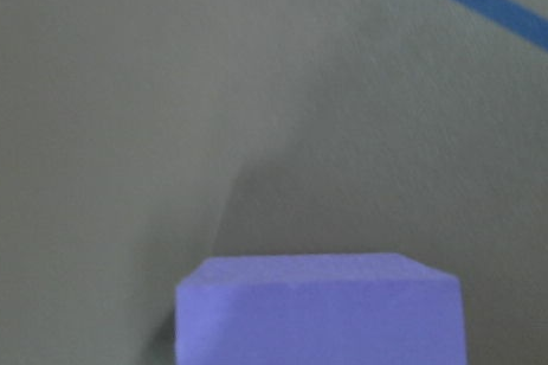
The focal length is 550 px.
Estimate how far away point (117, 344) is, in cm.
18.1
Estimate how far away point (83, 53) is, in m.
0.198
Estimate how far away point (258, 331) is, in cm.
11.4
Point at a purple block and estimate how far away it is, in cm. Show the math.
Location: (315, 324)
Endpoints: (176, 324), (463, 324)
Apparent span = 463 − 176 = 287 px
Physical span ≈ 6.1 cm
Distance = focal length × physical span / apparent span = 550 × 6.1 / 287 = 11.7 cm
